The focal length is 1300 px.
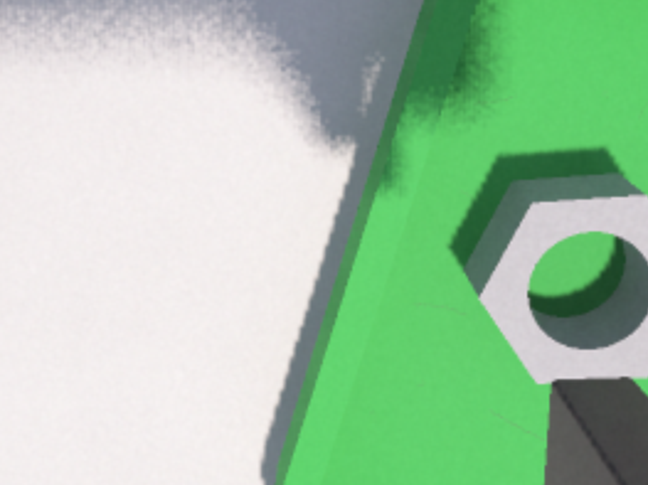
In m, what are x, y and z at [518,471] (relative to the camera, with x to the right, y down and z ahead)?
(0.029, 0.034, 0.202)

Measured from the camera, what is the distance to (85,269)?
0.634ft

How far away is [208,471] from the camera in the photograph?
203mm

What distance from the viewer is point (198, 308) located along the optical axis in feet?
0.643

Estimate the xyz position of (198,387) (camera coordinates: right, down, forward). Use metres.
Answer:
(-0.019, 0.022, 0.199)

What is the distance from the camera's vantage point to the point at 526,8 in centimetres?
18.4

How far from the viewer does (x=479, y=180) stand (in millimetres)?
190

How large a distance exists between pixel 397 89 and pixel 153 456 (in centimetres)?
6.8

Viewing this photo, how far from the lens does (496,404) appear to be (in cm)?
19.9

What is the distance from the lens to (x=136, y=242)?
0.193 m

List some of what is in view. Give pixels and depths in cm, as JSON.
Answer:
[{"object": "nut", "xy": [612, 323], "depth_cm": 18.9}, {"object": "tray", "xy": [575, 99], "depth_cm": 18.7}]

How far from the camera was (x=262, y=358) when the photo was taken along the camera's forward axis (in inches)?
7.82
